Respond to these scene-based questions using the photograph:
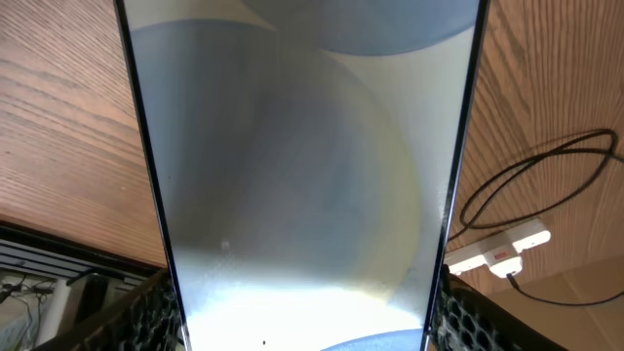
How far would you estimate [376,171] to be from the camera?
0.075 m

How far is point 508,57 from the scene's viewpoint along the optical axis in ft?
0.849

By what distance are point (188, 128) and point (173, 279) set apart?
43 millimetres

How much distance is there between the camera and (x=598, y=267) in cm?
76.4

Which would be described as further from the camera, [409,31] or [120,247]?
[120,247]

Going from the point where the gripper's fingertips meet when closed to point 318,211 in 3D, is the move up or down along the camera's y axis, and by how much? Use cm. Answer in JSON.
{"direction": "up", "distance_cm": 2.5}

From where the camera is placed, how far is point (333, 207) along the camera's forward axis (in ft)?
0.257

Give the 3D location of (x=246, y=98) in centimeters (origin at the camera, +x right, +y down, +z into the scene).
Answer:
(-1.4, -1.7, 6.8)

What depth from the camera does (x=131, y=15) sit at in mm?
63

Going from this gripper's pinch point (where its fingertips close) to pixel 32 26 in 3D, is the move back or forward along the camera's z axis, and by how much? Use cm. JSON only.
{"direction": "forward", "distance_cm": 9.4}

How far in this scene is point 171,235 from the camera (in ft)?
0.266

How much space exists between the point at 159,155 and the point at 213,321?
0.051 metres

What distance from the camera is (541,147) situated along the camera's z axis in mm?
364

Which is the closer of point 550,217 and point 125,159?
point 125,159

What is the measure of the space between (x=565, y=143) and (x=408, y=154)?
385 mm

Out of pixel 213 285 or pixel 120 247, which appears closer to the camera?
pixel 213 285

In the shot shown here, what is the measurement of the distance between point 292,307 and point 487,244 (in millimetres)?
544

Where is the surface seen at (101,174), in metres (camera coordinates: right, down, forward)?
(-0.195, -0.002, 0.290)

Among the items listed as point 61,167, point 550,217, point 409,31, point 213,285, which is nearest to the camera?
point 409,31

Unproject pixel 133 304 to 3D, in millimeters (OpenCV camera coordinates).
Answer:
(-40, 29, 71)

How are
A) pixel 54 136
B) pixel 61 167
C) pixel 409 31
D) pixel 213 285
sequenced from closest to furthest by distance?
pixel 409 31 < pixel 213 285 < pixel 54 136 < pixel 61 167

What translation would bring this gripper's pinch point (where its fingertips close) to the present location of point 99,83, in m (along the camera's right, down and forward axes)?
(-0.150, -0.099, 0.127)

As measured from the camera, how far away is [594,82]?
0.974ft

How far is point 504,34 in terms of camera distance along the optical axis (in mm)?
242

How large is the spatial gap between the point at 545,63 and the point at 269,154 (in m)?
0.302

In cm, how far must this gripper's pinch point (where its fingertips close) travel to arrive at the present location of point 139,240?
36.0

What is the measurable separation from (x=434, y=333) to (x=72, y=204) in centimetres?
35.6
